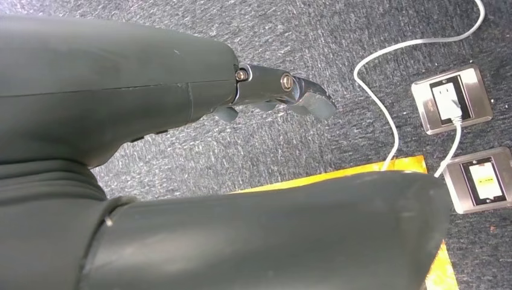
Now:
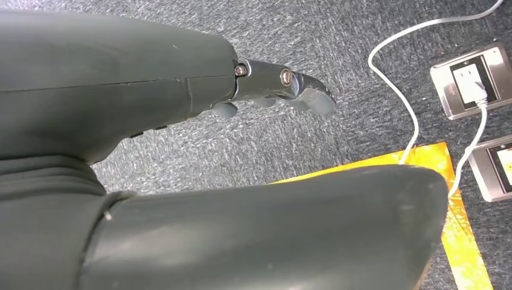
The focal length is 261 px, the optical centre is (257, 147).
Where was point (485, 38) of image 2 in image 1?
[462, 59]
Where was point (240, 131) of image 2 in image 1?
[227, 135]
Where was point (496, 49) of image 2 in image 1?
[472, 70]
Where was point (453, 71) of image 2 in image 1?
[432, 88]
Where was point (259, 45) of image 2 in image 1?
[250, 51]
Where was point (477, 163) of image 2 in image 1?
[451, 176]
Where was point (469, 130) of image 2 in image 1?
[445, 145]
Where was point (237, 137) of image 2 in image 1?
[224, 141]
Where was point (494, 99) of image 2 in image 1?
[468, 117]
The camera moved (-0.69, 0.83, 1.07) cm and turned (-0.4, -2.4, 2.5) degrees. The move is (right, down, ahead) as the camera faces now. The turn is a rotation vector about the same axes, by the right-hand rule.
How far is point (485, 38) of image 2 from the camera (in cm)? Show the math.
Match in image 1: (462, 59)
Lens distortion: small
With the camera's turn undone = (462, 59) rotated by (0.4, 2.4, -2.5) degrees = (477, 44)
Shift in x = 477 - 485 = -8 px, too small to triangulate
Depth ≈ 48.0 cm
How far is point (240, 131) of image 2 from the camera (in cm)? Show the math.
Match in image 1: (227, 135)
Lens distortion: small
With the camera's turn undone = (227, 135) rotated by (0.4, 2.4, -2.5) degrees = (237, 134)
Shift in x = 237 - 240 = -3 px, too small to triangulate
Depth ≈ 71.7 cm
